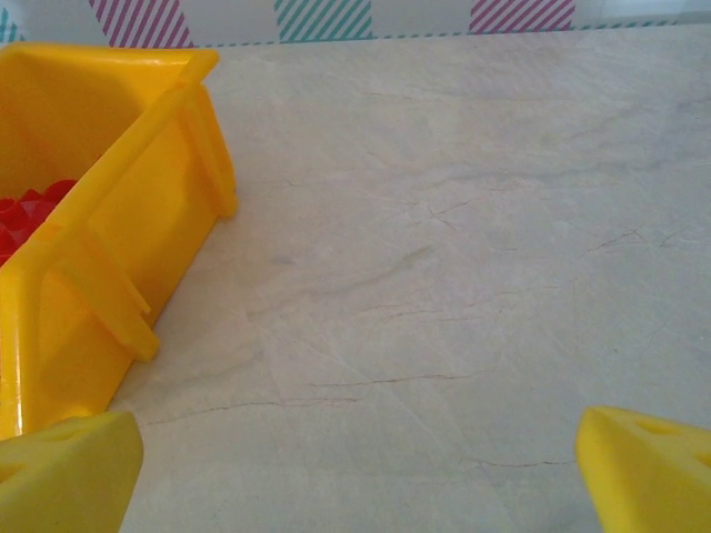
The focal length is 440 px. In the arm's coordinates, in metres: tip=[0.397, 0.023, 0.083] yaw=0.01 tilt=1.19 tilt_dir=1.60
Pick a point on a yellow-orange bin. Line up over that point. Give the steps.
Yellow-orange bin: pixel (122, 200)
Spot straight below the gripper: (370, 513)
Gap right in the image ≈ -0.086 m
Gap up in the image ≈ 0.090 m
Image right, in the arm's axes = (cos(yaw), sin(yaw)) = (cos(0.01), sin(0.01)) = (1.000, 0.010)
Image up, in the arm's axes = (-sin(yaw), cos(yaw)) = (-0.010, 1.000)
Move = gap right × image right + gap up × image up = -0.086 × (1.000, 0.010) + 0.090 × (-0.010, 1.000) = (-0.087, 0.089) m
New position = tip + move = (0.397, 0.023) + (-0.087, 0.089) = (0.310, 0.112) m
Distance to move = √((-0.087)² + 0.089²) = 0.124 m
Lined up before moving (within 0.02 m)? 0.124 ≥ 0.02, so no
